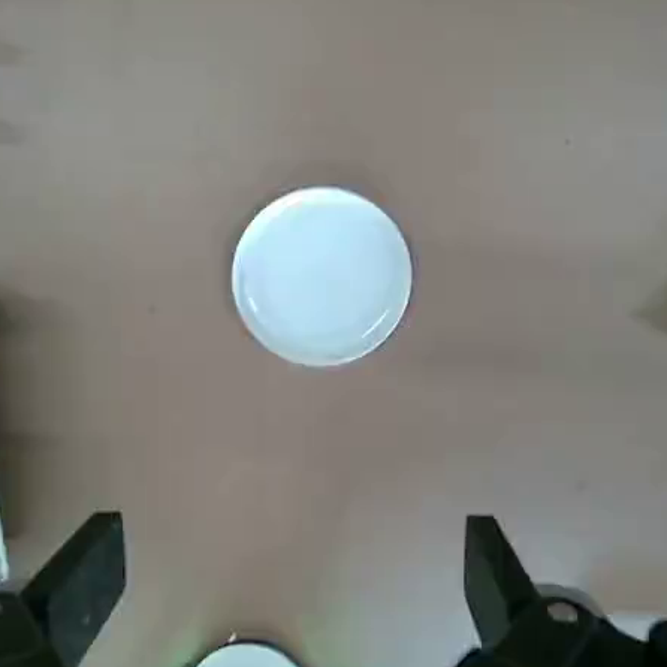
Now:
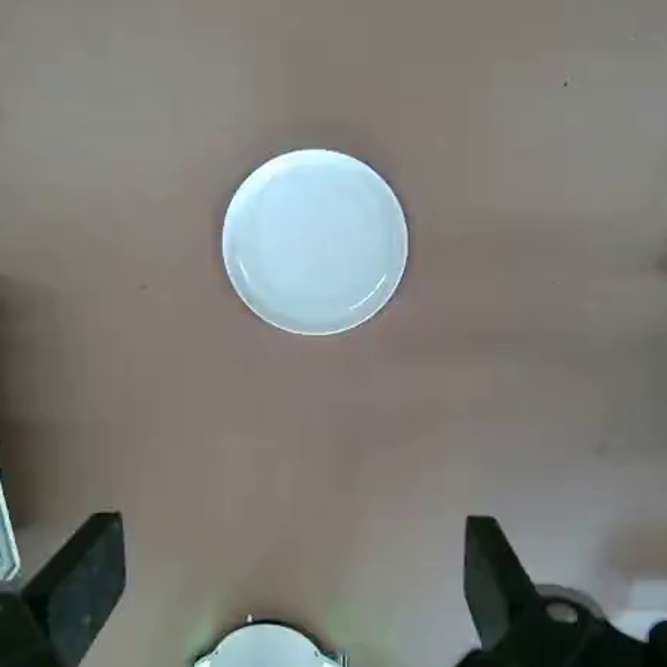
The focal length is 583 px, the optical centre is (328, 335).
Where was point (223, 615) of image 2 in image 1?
[207, 633]
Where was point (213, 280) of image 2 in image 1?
[219, 306]
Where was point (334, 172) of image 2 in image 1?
[344, 211]
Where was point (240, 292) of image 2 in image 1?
[246, 320]
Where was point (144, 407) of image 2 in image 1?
[143, 425]
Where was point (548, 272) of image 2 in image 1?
[540, 316]
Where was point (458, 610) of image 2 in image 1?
[437, 637]
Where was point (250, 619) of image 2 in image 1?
[234, 638]
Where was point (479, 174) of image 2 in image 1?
[481, 220]
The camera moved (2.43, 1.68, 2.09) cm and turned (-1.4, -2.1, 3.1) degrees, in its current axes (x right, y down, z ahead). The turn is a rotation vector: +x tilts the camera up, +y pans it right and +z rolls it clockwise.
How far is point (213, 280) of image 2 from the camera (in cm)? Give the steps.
In image 1: (219, 306)
Lens distortion: small
Corrected for the turn = (219, 306) rotated by (1.4, 2.1, -3.1) degrees = (239, 297)
Shift in x = 239 - 213 = 26 px
Pixels from centre = 239 - 328 = -89 px
Depth = (focal length * move right - pixels from centre * move ahead) / shift = (583 * 2.43 - (-89) * 2.09) / 26 = (1416.69 - (-186.01)) / 26 = 1602.7 / 26 = 61.6 cm
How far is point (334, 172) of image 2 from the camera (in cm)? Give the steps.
In image 1: (344, 211)
Lens distortion: small
Corrected for the turn = (344, 211) rotated by (1.4, 2.1, -3.1) degrees = (358, 195)
Shift in x = 358 - 334 = 24 px
Pixels from centre = 358 - 328 = 30 px
Depth = (focal length * move right - pixels from centre * move ahead) / shift = (583 * 2.43 - 30 * 2.09) / 24 = (1416.69 - 62.7) / 24 = 1353.99 / 24 = 56.4 cm
